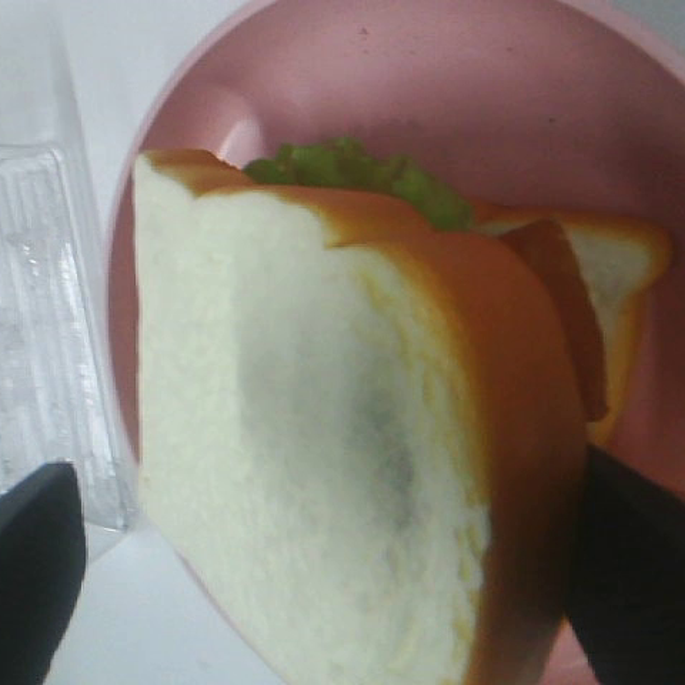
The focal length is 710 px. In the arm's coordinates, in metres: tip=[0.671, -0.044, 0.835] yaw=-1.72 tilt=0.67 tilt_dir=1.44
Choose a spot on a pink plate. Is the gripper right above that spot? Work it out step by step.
Pink plate: at (528, 100)
Going straight down, the gripper lands at: (299, 501)
Offset right in the image ≈ -0.002 m
Offset up in the image ≈ 0.059 m
Image right, in the arm's axes = (cos(yaw), sin(yaw)) = (cos(-1.72), sin(-1.72)) = (-0.149, -0.989)
Image up, in the arm's axes = (-sin(yaw), cos(yaw)) = (0.989, -0.149)
Move = offset right * image right + offset up * image up = -0.002 * (-0.149, -0.989) + 0.059 * (0.989, -0.149) = (0.059, -0.007) m
Goal = tip + move = (0.671, -0.044) + (0.059, -0.007) = (0.730, -0.051) m
Distance to move = sqrt(0.059^2 + (-0.007)^2) = 0.059 m
Lined up (within 0.02 m)? 0.059 >= 0.02, so no
